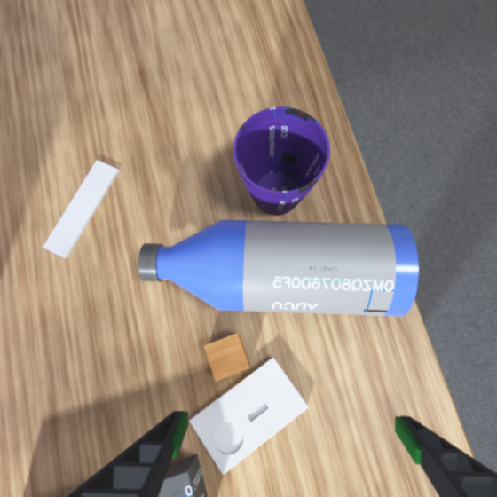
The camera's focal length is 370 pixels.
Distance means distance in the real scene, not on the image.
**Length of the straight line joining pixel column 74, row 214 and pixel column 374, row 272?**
261 mm

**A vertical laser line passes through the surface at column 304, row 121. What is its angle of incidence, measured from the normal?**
83 degrees

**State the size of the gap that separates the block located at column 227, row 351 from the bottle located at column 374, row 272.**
17 mm

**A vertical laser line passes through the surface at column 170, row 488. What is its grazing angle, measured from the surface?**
90 degrees

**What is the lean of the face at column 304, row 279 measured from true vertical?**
65 degrees

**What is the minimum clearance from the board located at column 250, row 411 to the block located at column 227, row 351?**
5 mm

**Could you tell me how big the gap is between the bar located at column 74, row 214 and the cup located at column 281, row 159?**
125 mm

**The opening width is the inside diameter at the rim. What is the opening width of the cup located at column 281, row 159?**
64 mm

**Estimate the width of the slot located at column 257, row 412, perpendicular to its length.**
5 mm

